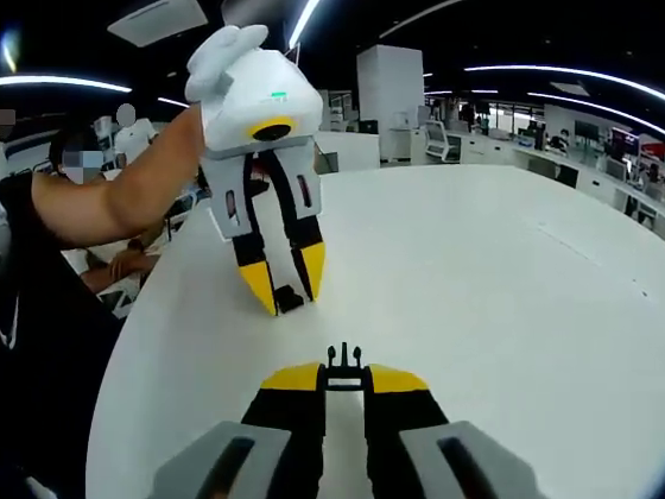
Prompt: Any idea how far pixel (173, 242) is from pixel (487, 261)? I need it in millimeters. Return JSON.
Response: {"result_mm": 466}

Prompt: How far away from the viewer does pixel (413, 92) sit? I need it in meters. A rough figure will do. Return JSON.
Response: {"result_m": 4.01}

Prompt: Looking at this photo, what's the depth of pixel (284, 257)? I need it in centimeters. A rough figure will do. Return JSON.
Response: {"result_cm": 29}

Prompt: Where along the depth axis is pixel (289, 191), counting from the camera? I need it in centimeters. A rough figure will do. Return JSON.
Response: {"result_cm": 19}

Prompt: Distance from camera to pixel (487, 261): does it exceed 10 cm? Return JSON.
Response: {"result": true}

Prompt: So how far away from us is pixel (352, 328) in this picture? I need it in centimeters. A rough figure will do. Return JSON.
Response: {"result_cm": 18}

